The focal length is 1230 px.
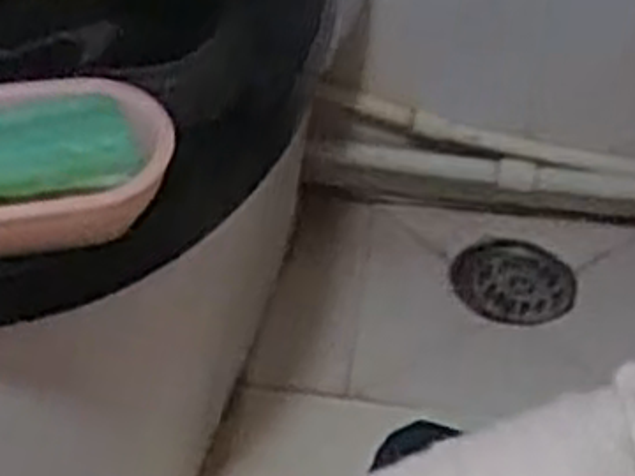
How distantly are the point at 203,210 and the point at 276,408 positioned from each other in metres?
0.51

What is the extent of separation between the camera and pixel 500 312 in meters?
1.28

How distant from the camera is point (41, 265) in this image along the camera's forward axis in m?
0.57

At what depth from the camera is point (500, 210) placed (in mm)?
1309

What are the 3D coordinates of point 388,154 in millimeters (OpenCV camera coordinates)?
(74, -88, 1289)

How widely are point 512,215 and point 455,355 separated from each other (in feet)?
0.53

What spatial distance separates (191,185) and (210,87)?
5.8 centimetres

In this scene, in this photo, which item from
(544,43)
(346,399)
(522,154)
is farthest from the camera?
(544,43)

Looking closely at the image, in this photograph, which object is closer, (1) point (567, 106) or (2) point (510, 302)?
(2) point (510, 302)

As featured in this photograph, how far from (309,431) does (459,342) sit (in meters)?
0.21

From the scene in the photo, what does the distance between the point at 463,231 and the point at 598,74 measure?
0.46 m

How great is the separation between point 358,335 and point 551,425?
0.91m

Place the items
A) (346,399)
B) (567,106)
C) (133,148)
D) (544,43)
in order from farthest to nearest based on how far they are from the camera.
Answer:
(567,106) > (544,43) > (346,399) > (133,148)

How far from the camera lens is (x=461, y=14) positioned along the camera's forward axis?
4.555ft

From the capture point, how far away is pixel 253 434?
3.698 feet

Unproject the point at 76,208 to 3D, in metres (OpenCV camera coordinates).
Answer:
(-0.105, -0.013, 0.535)

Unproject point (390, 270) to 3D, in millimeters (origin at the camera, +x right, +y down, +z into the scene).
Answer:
(76, 34, 1289)

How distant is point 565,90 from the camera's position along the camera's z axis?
165.0cm

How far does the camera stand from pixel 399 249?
1.30m

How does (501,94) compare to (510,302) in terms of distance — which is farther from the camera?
(501,94)

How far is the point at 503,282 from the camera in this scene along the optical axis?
4.274 feet

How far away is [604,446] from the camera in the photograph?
32.1 cm

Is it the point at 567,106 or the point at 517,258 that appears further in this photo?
the point at 567,106
